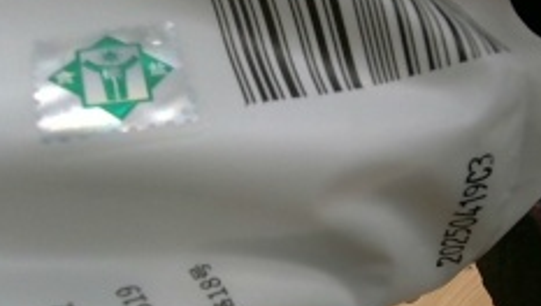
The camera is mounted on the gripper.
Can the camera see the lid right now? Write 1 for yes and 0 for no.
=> 0
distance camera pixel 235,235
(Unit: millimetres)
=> ~64 millimetres.
